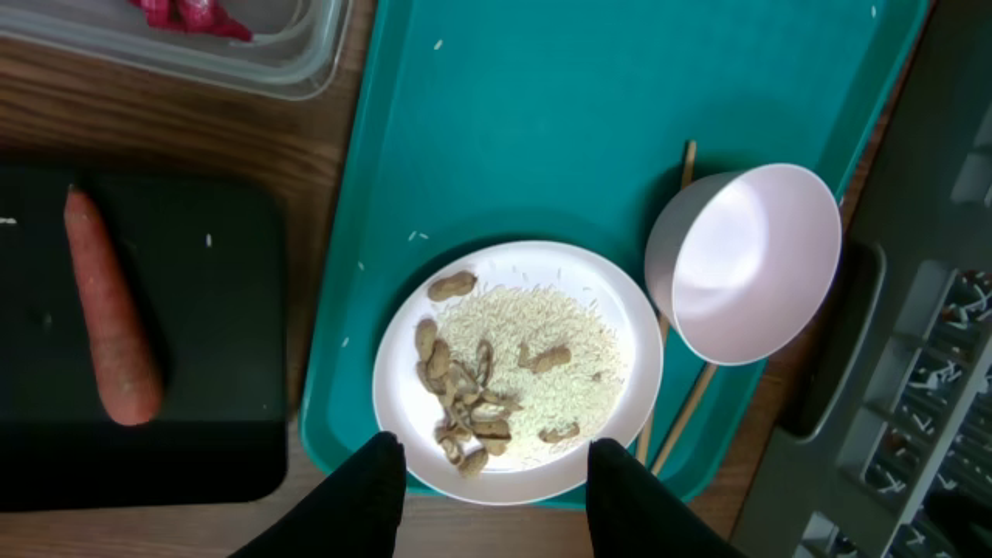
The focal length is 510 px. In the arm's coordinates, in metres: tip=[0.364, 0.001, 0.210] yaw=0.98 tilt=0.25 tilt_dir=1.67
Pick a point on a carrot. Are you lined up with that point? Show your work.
Carrot: pixel (129, 378)
Going straight down, the gripper lands at: (425, 231)
Gap right in the picture: about -0.160 m
Gap up in the picture: about -0.070 m
Picture right, in the arm's axes = (cos(yaw), sin(yaw)) = (cos(0.98), sin(0.98)) = (0.557, 0.830)
Picture up, in the arm's axes = (-sin(yaw), cos(yaw)) = (-0.830, 0.557)
Move = gap right * picture right + gap up * picture up = -0.160 * (0.557, 0.830) + (-0.070) * (-0.830, 0.557) = (-0.031, -0.172) m
Goal = tip + move = (0.364, 0.001) + (-0.031, -0.172) = (0.333, -0.171) m
Distance to move = sqrt((-0.031)^2 + (-0.172)^2) = 0.175 m
Lined up (within 0.02 m)? 0.175 >= 0.02, so no
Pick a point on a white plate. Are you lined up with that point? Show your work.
White plate: pixel (518, 264)
Going straight down, the gripper lands at: (425, 231)
Gap right in the picture: about 0.054 m
Gap up in the picture: about -0.020 m
Picture right, in the arm's axes = (cos(yaw), sin(yaw)) = (cos(0.98), sin(0.98)) = (0.557, 0.830)
Picture up, in the arm's axes = (-sin(yaw), cos(yaw)) = (-0.830, 0.557)
Move = gap right * picture right + gap up * picture up = 0.054 * (0.557, 0.830) + (-0.020) * (-0.830, 0.557) = (0.047, 0.034) m
Goal = tip + move = (0.364, 0.001) + (0.047, 0.034) = (0.411, 0.035) m
Distance to move = sqrt(0.047^2 + 0.034^2) = 0.058 m
Lined up (within 0.02 m)? 0.058 >= 0.02, so no
